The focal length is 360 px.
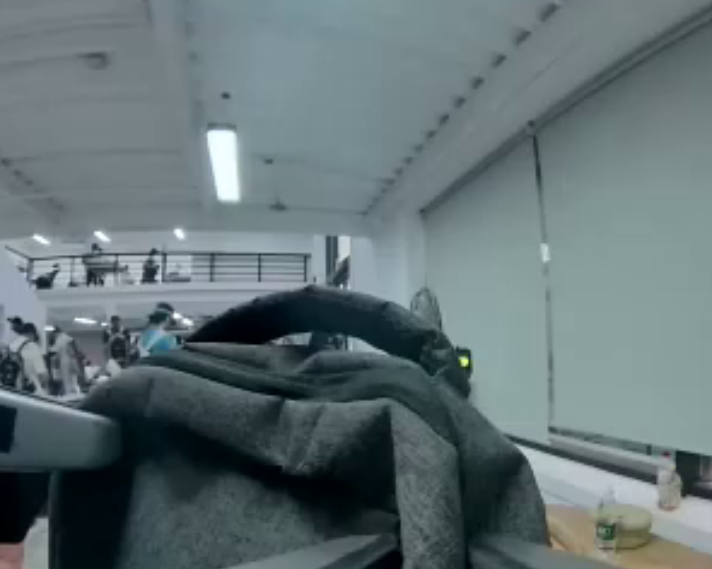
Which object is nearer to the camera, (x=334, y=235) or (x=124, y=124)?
(x=124, y=124)

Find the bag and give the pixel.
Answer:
(288,444)

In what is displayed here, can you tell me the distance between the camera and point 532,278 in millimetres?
2624

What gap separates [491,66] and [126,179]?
410.6cm

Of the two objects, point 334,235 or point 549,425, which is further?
point 334,235

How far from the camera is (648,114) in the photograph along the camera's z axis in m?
1.695

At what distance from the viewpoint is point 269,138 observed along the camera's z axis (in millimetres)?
3771

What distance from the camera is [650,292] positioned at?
5.364 ft

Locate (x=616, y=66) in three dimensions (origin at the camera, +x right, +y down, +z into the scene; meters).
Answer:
(1.580, -1.488, 1.875)

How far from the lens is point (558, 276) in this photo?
2.349 metres

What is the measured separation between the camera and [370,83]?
2982 mm

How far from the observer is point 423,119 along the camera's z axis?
342.4 cm

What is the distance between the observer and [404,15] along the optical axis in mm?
2266

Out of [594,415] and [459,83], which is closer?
[594,415]

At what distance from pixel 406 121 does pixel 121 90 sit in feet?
8.282

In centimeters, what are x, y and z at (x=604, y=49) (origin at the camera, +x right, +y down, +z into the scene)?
(146.8, -156.1, 184.2)

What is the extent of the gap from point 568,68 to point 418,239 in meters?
2.732

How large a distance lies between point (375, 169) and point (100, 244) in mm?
4528
